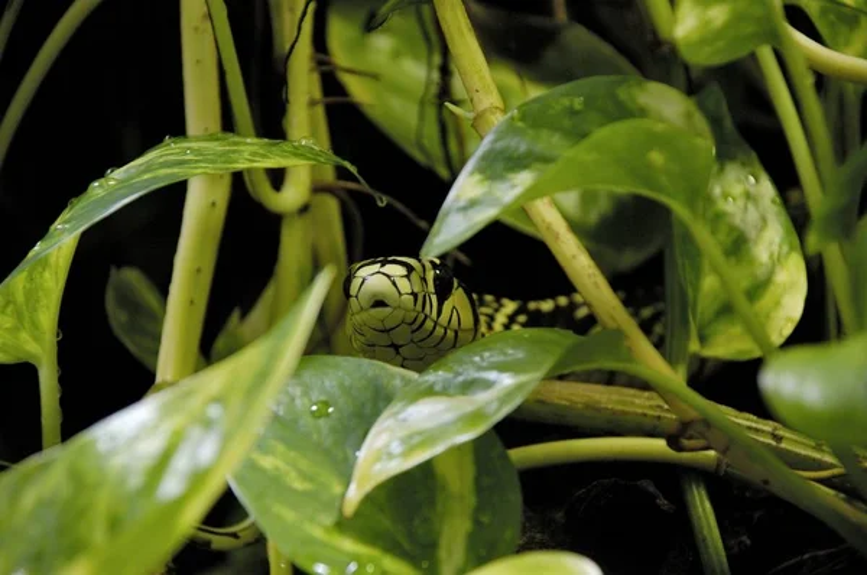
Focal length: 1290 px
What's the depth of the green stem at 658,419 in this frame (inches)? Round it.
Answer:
Depth: 14in.
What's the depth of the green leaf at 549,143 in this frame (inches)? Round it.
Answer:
Depth: 10in.
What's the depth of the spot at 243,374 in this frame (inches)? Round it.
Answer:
Depth: 9in.
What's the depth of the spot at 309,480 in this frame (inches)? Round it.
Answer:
Depth: 10in.
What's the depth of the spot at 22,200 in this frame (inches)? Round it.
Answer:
Depth: 19in.
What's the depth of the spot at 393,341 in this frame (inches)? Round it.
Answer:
Depth: 17in.
